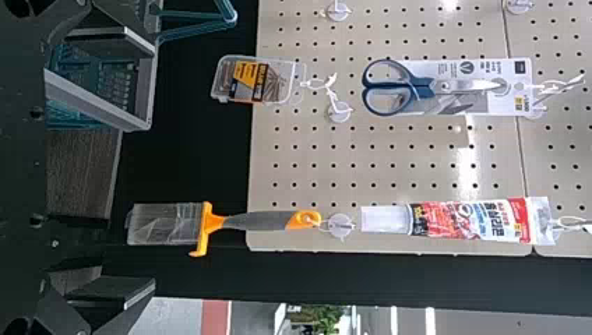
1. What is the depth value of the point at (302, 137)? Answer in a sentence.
The depth at the point at (302, 137) is 18.5 inches.
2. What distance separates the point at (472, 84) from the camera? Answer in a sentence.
The distance between the lens and the point at (472, 84) is 14.8 inches.
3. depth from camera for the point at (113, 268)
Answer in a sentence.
From the lens, the point at (113, 268) is about 20.0 inches away.
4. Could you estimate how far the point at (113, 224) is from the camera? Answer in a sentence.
The point at (113, 224) is at a depth of 20.8 inches.
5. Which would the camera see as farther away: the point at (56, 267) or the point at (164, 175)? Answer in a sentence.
In this photo, of the point at (56, 267) and the point at (164, 175), the more distant one is the point at (164, 175).
